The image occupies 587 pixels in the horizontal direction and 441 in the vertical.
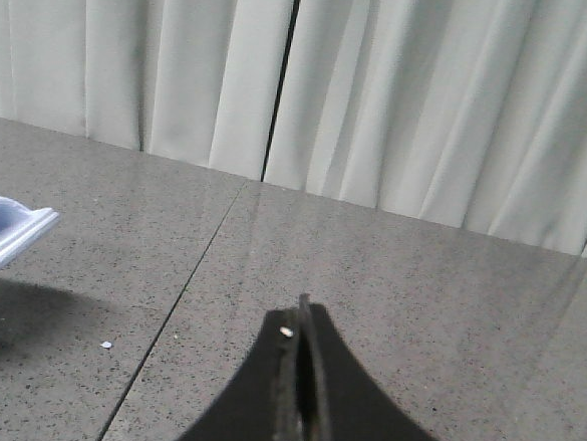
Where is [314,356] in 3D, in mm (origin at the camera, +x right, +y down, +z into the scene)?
(4, 24, 90)

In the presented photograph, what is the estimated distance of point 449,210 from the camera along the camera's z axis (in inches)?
30.78

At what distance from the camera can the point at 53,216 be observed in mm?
365

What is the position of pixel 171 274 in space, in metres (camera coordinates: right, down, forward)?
(-0.124, 0.055, 0.502)

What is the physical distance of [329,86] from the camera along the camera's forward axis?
72.7 centimetres

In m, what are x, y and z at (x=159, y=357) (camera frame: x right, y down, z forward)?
(-0.107, 0.108, 0.395)

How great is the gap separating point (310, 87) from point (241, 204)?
19.9 cm

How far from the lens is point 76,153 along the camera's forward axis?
0.730m

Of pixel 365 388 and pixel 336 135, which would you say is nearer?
pixel 365 388

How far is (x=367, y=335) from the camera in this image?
0.483 m

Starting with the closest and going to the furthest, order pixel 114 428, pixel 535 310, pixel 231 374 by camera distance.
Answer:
1. pixel 114 428
2. pixel 231 374
3. pixel 535 310

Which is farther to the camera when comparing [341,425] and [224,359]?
[224,359]

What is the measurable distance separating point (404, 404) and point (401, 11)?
0.495 meters

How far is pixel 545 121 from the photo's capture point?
70.9cm

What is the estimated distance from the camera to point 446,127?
72.9 centimetres

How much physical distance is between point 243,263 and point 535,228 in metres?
0.498

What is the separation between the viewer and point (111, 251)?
20.32 inches

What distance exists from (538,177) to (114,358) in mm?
640

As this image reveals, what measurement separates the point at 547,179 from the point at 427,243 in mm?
212

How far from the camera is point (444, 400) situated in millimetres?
425

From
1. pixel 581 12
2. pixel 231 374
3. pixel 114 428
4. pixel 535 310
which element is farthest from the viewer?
pixel 581 12

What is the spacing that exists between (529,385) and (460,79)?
0.420m
